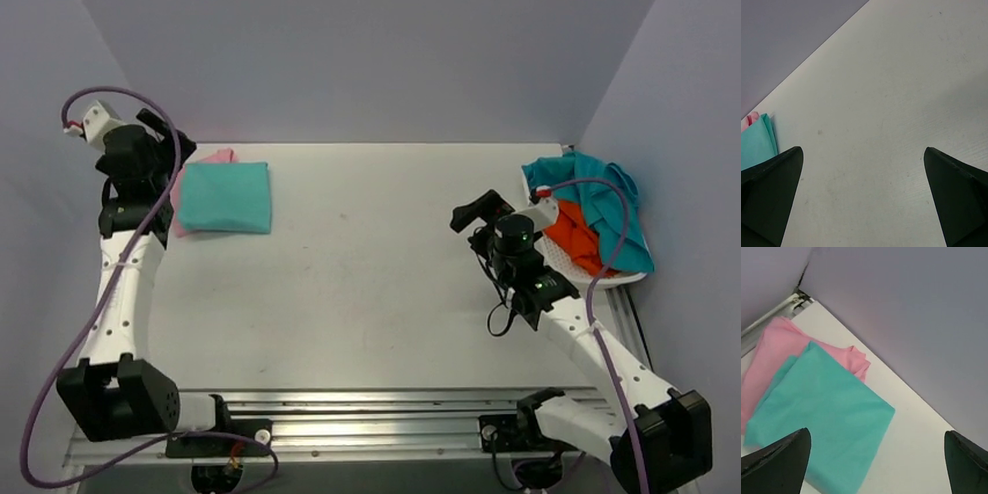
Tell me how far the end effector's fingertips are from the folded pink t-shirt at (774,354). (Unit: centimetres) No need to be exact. 37 centimeters
